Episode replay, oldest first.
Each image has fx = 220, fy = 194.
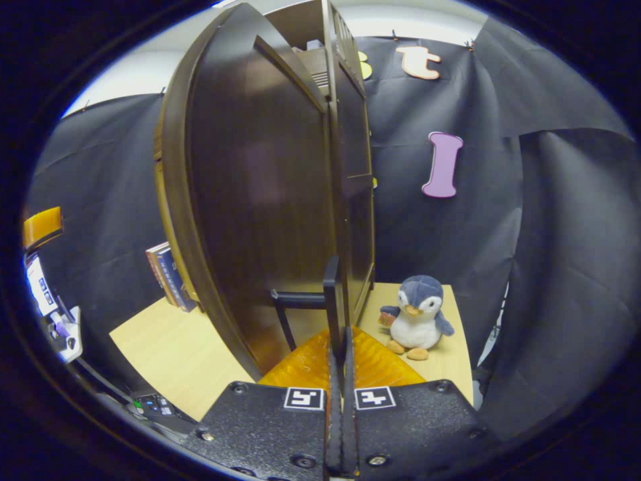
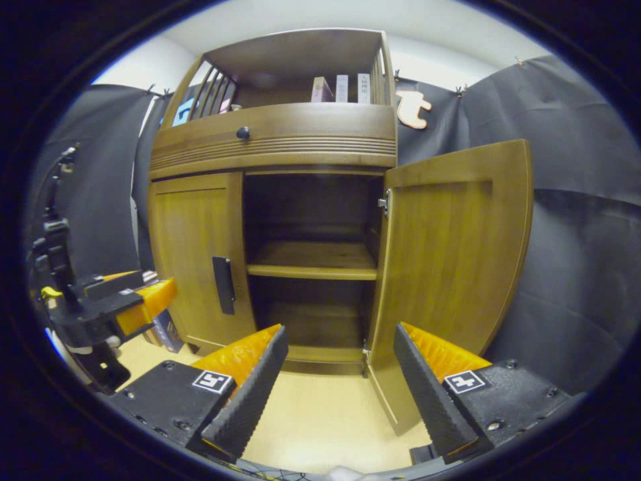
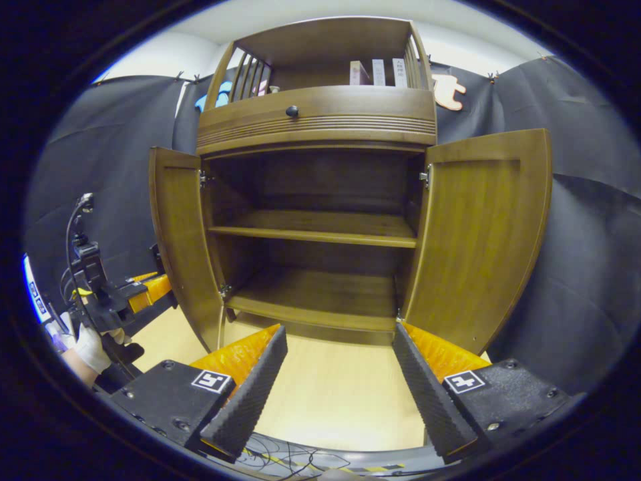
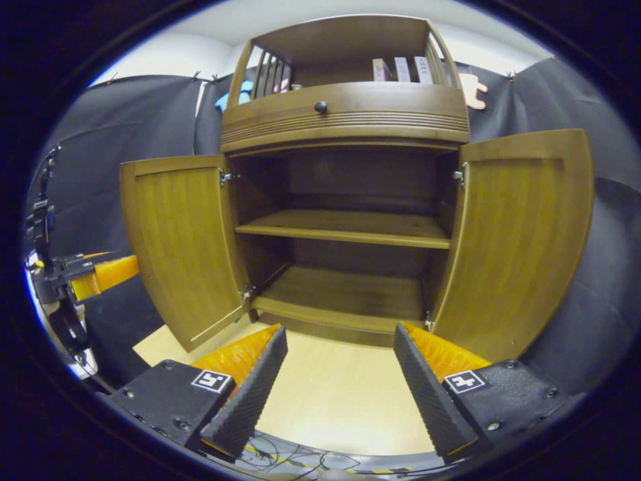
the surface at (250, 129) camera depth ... 42.5 centimeters
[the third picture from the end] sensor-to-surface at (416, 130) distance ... 84.4 centimeters
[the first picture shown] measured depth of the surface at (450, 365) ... 32.1 centimeters
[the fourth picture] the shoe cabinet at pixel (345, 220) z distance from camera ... 54.3 centimeters
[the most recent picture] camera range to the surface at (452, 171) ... 37.1 centimeters
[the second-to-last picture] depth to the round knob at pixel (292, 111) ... 36.2 centimeters
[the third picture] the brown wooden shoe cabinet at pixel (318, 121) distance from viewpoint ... 37.0 centimeters
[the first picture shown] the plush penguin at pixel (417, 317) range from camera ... 38.0 centimeters
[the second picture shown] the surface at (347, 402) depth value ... 40.8 centimeters
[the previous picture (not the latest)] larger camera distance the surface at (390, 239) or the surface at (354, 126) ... The surface at (390, 239)
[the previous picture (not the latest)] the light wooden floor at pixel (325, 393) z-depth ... 41.0 centimeters
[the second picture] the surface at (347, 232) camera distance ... 65.7 centimeters
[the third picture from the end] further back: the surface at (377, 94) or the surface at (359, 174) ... The surface at (377, 94)
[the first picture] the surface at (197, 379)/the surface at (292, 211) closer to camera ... The surface at (292, 211)
